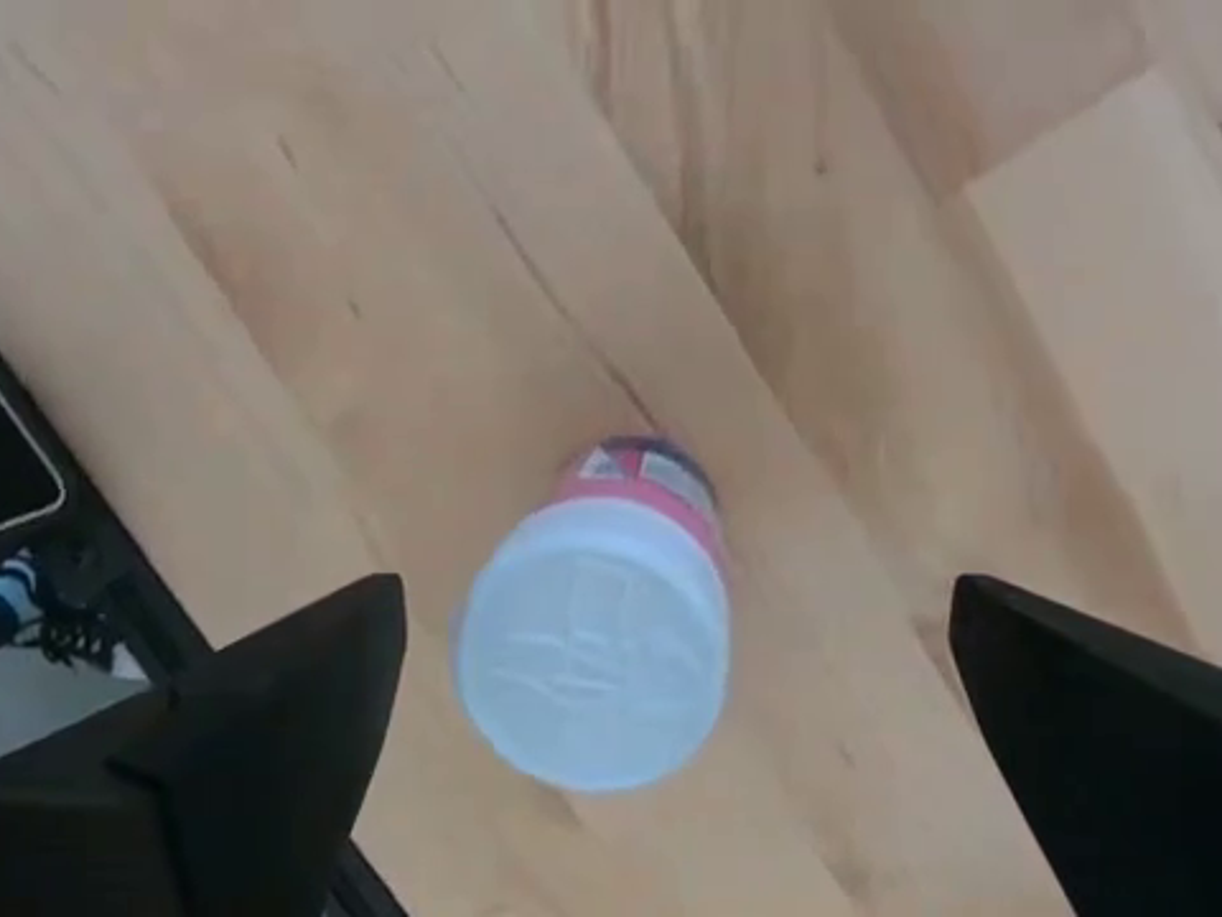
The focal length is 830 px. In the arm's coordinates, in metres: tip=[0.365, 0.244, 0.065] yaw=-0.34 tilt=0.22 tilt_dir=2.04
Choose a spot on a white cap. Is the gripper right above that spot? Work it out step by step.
White cap: at (594, 640)
Going straight down, the gripper lands at: (688, 604)
Error right in the picture ≈ -0.011 m
Error up in the picture ≈ -0.004 m
Picture right, in the arm's axes = (cos(yaw), sin(yaw)) = (cos(-0.34), sin(-0.34)) = (0.943, -0.333)
Picture up, in the arm's axes = (-sin(yaw), cos(yaw)) = (0.333, 0.943)
Move = error right · picture right + error up · picture up = -0.011 · (0.943, -0.333) + (-0.004) · (0.333, 0.943) = (-0.012, 0.000) m
New position = tip + move = (0.365, 0.244) + (-0.012, 0.000) = (0.353, 0.244) m
Distance to move = √((-0.012)² + 0.000²) = 0.012 m
Lined up (within 0.02 m)? 0.012 < 0.02, so yes
